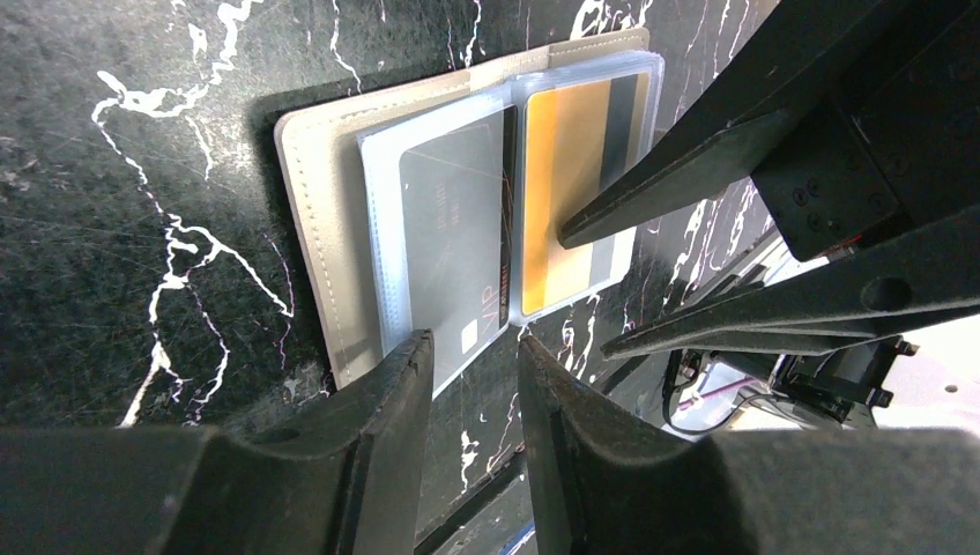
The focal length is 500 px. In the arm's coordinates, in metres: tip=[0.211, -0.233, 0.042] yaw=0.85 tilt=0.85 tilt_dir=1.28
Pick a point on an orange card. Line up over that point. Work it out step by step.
Orange card: at (572, 174)
Where the gripper would land: (436, 319)
Gap right in the image: about 0.062 m
Gap up in the image: about 0.033 m
Image right, in the arm's axes = (cos(yaw), sin(yaw)) = (cos(0.85), sin(0.85)) = (0.660, 0.751)
Image up, in the arm's axes = (-sin(yaw), cos(yaw)) = (-0.751, 0.660)
Move = gap right * image right + gap up * image up = 0.062 * (0.660, 0.751) + 0.033 * (-0.751, 0.660) = (0.016, 0.068) m
Goal = tip + move = (0.211, -0.233) + (0.016, 0.068) = (0.227, -0.165) m
Distance to move = sqrt(0.016^2 + 0.068^2) = 0.070 m
Lined up before the move (within 0.02 m)? 0.070 >= 0.02, so no
